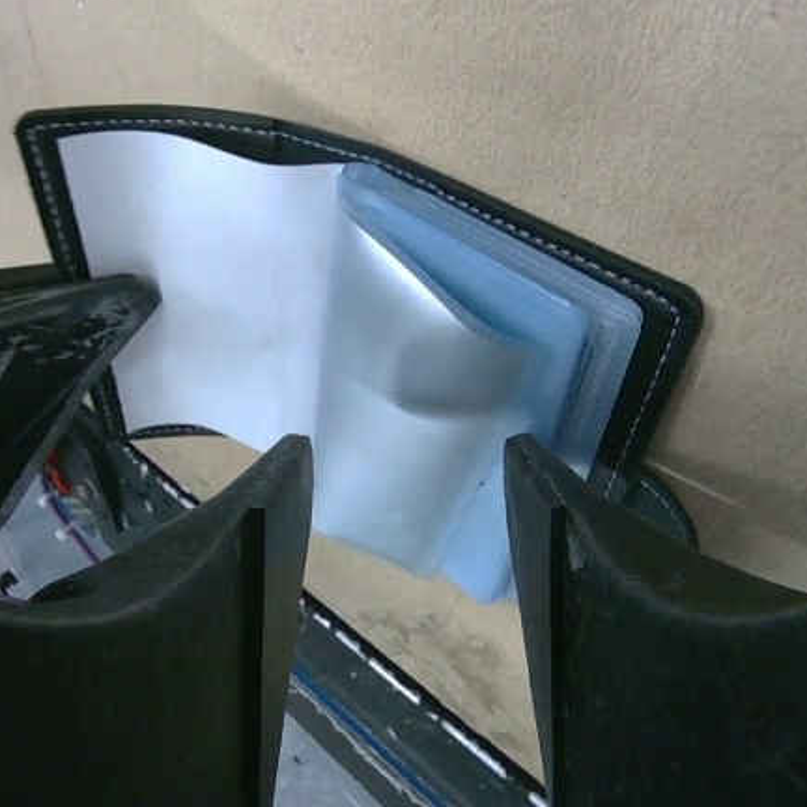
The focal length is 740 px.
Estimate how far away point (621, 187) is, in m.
0.12
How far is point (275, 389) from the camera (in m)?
0.20
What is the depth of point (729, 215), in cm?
11.3
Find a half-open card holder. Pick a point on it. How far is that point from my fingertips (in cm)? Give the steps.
Where the fingertips would meet: pixel (408, 446), depth: about 15.0 cm
Half-open card holder: pixel (361, 303), depth: about 16.1 cm
Ahead = object depth - fingertip depth = 16.1 - 15.0 = 1.1 cm
Right of the fingertips: about -1.0 cm
Down from the fingertips: about -3.0 cm
Distance = sqrt(ahead^2 + right^2 + down^2) = sqrt(1.1^2 + (-1.0)^2 + (-3.0)^2) = 3.3 cm
